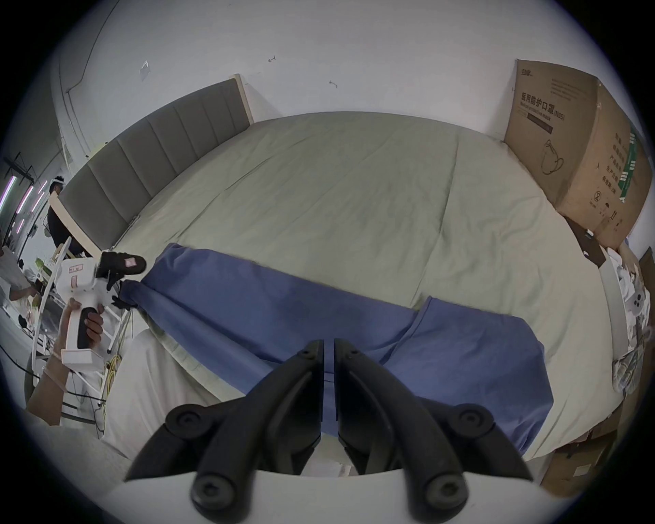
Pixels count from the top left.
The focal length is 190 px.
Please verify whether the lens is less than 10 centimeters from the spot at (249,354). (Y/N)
N
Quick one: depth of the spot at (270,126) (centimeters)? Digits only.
81.3
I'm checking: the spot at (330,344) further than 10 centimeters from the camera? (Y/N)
Y
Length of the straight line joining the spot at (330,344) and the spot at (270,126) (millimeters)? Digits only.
1043
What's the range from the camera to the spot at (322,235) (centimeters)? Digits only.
30.0
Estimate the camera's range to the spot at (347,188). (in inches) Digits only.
14.3
